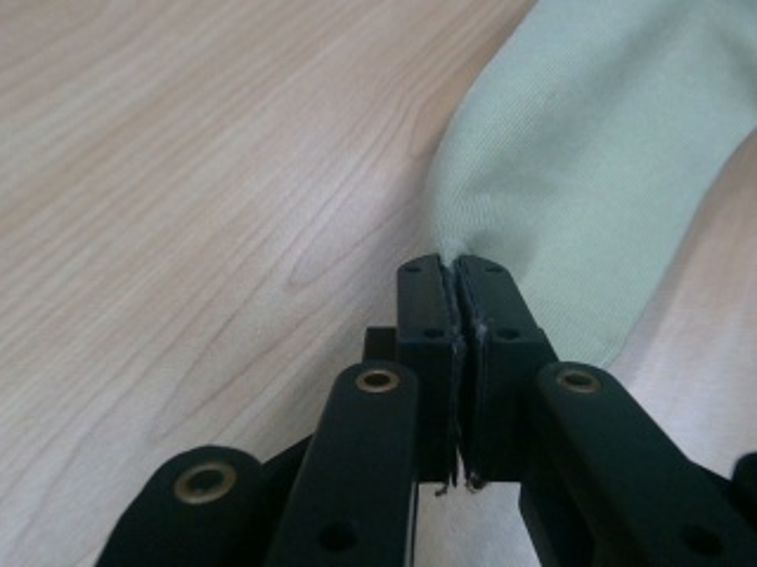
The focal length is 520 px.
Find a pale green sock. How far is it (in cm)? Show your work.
Pixel: (623, 90)
Opposite edges: (517, 32), (710, 184)
Size in the image = √((710 - 517)² + (184 - 32)²) = 246 px
True size ≈ 7.8 cm
Depth = focal length · true size / size in the image = 520 · 7.8 / 246 = 16.5 cm
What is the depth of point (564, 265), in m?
0.136
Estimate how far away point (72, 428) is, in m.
0.117
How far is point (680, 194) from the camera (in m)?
0.158
